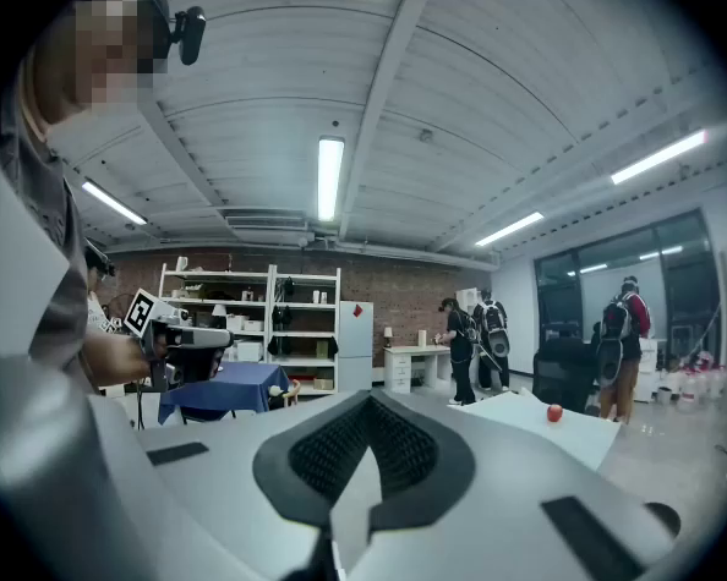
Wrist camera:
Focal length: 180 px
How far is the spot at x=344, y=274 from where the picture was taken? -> 3.51 meters, roughly.
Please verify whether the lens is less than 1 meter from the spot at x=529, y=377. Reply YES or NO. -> NO
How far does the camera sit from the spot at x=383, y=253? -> Depth: 3.39 meters.
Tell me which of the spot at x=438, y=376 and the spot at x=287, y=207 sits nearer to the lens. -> the spot at x=287, y=207
